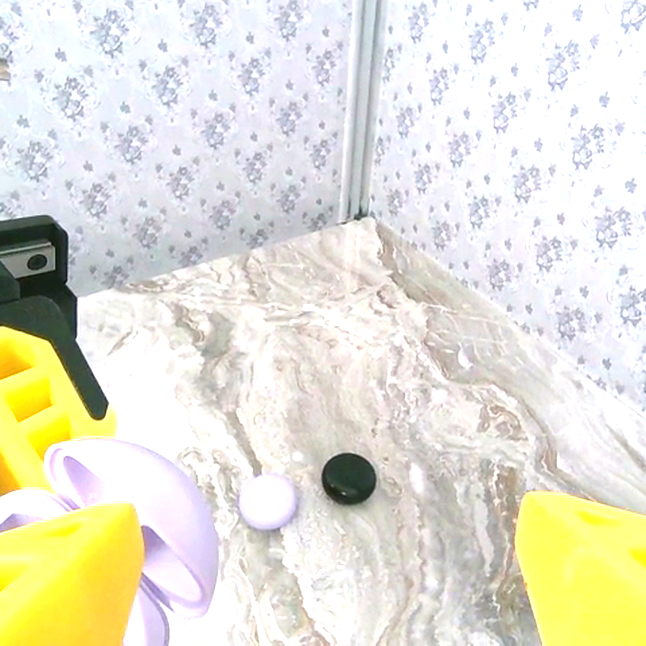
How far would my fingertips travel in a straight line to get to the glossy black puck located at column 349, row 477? 389 mm
